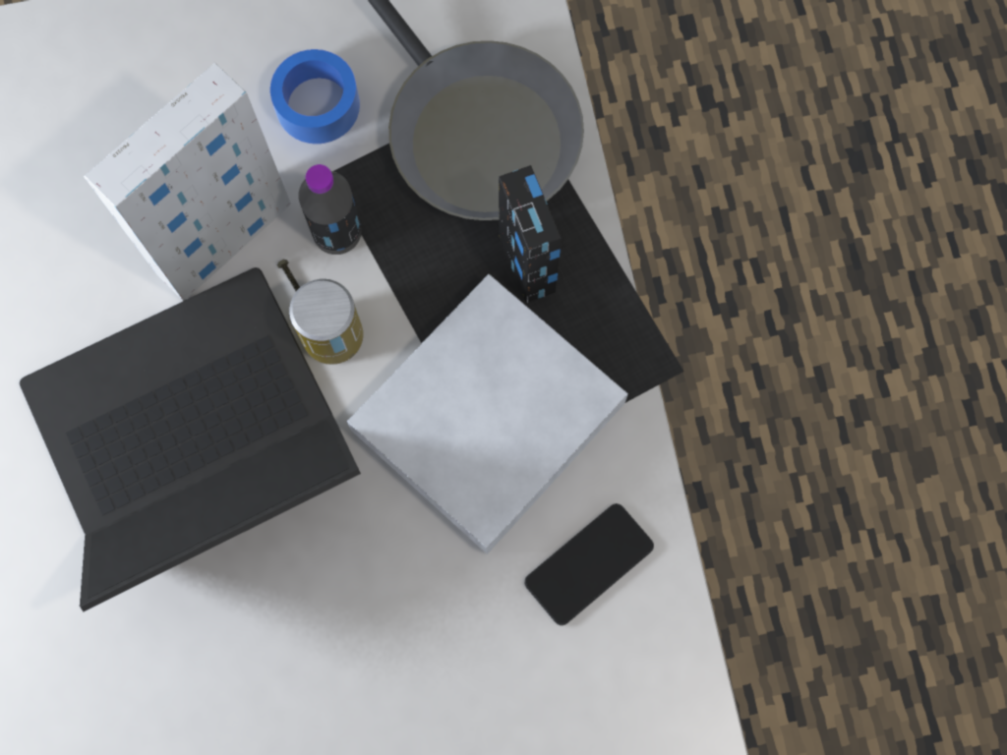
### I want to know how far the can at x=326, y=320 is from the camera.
156 cm

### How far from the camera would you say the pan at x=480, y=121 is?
174 cm

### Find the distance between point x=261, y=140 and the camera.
152 cm

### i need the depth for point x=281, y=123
173 cm

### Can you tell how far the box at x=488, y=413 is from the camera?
159 cm

